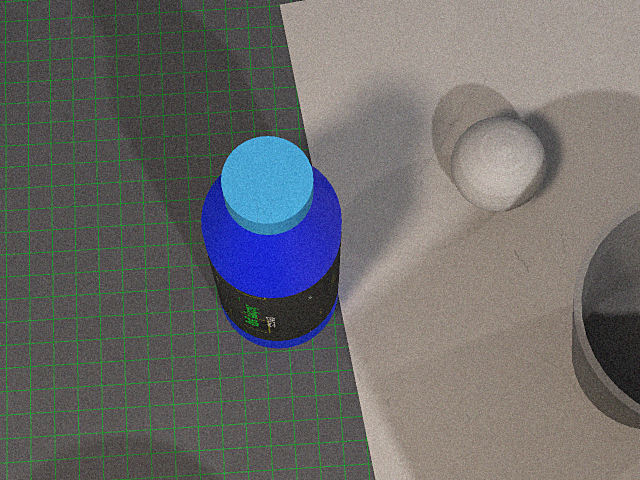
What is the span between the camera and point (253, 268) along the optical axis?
1.644 feet

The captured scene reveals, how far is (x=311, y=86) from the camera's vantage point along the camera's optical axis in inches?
25.19

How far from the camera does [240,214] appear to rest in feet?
1.539

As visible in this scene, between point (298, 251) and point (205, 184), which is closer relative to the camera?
point (298, 251)

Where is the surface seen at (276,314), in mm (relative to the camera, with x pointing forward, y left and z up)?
(547, 16, -28)

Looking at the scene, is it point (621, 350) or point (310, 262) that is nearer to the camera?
point (310, 262)

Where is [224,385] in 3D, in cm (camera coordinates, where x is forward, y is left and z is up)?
(60.3, 4.0, -6.0)

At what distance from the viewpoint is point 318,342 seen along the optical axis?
0.608m

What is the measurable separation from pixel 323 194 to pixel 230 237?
1.41 inches

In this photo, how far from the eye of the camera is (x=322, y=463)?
59.4cm

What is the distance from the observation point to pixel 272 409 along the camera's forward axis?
0.601m

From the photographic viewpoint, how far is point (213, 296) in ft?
2.014

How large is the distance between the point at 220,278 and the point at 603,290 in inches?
6.50

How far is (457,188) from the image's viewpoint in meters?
0.608

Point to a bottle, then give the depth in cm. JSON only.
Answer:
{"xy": [273, 243], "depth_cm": 48.9}

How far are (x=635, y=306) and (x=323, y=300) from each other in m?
0.139

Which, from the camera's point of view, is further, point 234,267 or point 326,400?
point 326,400

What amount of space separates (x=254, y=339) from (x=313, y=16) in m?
0.151
